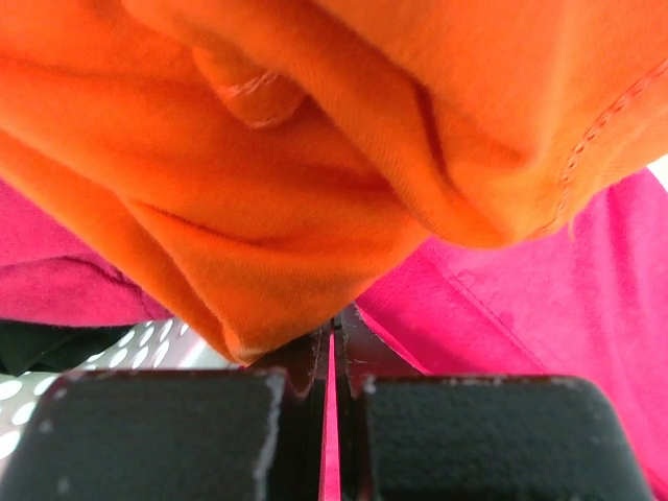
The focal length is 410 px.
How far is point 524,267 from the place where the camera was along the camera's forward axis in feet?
0.676

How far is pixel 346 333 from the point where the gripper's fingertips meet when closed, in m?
0.049

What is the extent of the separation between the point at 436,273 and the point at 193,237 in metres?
0.146

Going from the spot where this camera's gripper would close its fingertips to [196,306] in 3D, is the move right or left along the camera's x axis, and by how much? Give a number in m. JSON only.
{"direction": "left", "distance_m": 0.028}

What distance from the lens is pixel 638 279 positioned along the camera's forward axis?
22.0 centimetres

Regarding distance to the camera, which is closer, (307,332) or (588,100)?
(588,100)

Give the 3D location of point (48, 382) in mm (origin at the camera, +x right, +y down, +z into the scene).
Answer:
(-94, 42, 131)

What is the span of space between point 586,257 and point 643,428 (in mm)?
118

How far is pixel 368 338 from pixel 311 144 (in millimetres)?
48

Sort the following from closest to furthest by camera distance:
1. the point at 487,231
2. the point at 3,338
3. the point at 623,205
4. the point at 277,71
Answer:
1. the point at 277,71
2. the point at 487,231
3. the point at 3,338
4. the point at 623,205

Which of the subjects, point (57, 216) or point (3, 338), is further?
point (3, 338)

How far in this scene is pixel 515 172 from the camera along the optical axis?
6.6 centimetres

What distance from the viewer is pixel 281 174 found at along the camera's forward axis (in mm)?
77

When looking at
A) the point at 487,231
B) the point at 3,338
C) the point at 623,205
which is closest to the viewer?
the point at 487,231

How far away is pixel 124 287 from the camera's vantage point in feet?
0.346

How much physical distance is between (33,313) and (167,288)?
61mm

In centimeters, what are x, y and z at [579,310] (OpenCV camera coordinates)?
(12.9, 3.0, 21.5)

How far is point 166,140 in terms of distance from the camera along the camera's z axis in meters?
0.070

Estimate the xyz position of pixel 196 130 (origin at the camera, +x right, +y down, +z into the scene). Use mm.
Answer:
(-25, -22, 72)

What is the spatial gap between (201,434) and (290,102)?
0.054 metres

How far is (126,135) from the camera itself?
0.220 feet

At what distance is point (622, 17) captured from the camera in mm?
56

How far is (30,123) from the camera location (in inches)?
2.45

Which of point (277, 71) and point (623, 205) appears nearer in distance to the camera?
point (277, 71)

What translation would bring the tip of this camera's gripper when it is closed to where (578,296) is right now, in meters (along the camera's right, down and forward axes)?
(0.129, 0.005, 0.064)

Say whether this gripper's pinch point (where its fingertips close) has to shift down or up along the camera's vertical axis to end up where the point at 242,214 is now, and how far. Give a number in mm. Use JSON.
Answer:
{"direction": "up", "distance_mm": 25}
